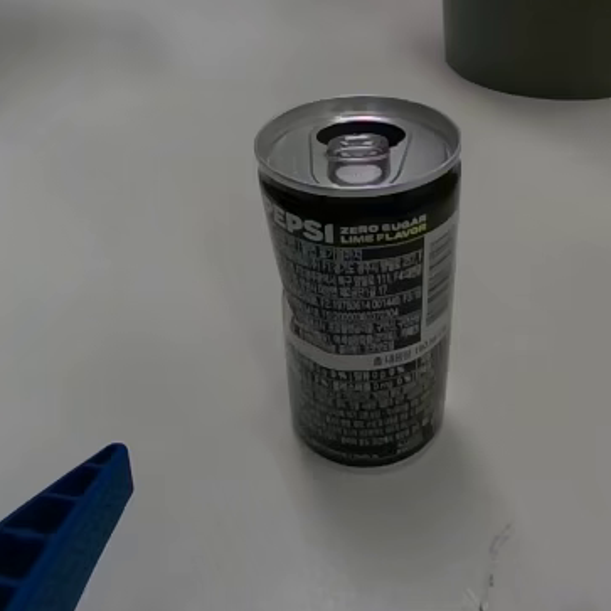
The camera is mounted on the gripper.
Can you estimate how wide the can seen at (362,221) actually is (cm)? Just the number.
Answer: 4.5
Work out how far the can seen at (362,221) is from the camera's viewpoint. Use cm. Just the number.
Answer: 15.0
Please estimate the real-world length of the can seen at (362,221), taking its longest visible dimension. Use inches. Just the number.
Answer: 4.3
